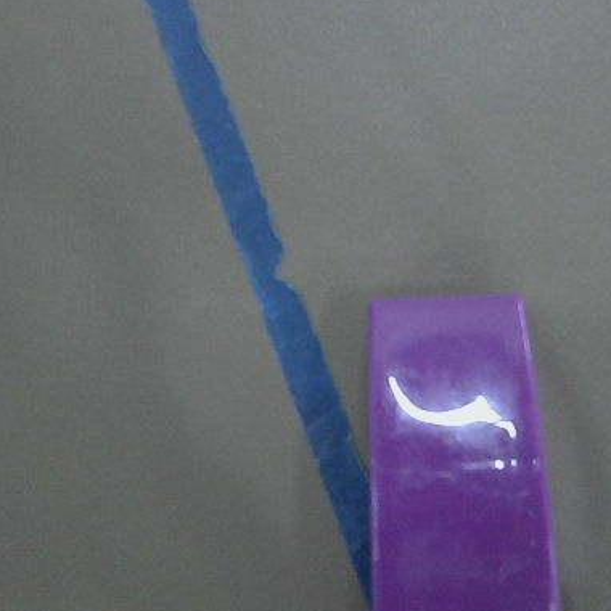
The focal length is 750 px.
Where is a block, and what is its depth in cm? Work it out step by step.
Position in the image: (459, 483)
Edges: (372, 481), (545, 477)
Span in the image = sqrt((545 - 372)^2 + (481 - 477)^2) = 173 px
Physical span: about 3.2 cm
Distance = focal length * physical span / span in the image = 750 * 3.2 / 173 = 13.9 cm
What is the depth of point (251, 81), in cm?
17.2
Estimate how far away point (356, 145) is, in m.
0.170
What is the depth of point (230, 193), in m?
0.169
